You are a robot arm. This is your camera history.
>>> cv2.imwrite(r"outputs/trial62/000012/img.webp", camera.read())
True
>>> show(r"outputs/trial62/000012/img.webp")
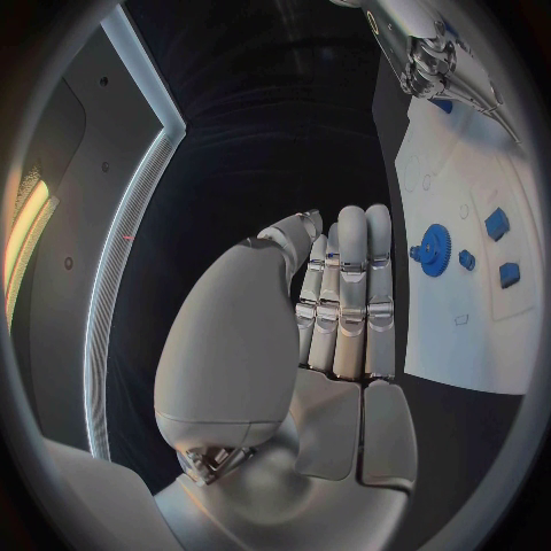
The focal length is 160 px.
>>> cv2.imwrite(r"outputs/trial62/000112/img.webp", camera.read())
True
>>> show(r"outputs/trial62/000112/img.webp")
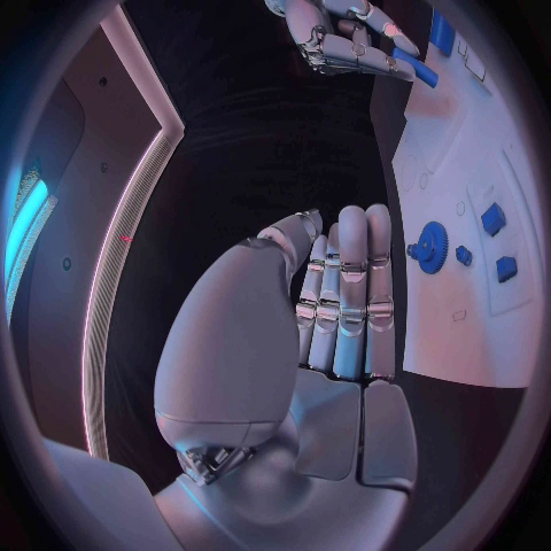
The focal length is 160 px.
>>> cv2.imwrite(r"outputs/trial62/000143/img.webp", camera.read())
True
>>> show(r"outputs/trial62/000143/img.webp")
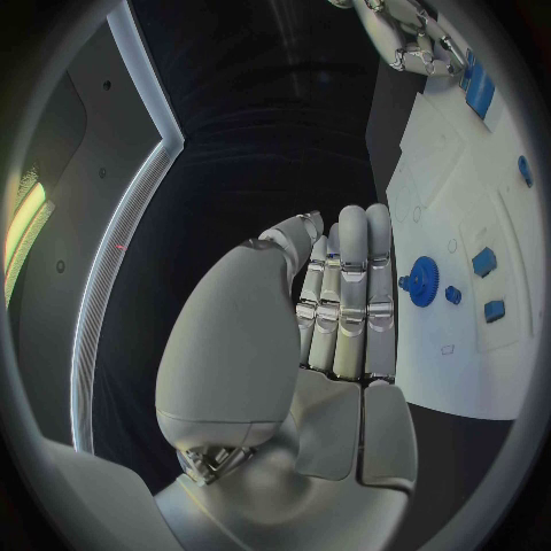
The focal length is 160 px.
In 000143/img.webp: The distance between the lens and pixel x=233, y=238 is 28.6in.
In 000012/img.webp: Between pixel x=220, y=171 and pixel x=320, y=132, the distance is 24.2in.
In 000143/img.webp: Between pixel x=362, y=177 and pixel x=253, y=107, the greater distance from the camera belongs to pixel x=253, y=107.
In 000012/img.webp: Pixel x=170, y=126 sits 43.2in from the camera.
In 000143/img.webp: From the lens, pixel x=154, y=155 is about 42.2in away.
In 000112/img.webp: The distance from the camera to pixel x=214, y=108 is 41.4in.
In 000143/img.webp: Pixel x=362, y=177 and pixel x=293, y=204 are 15.6in apart.
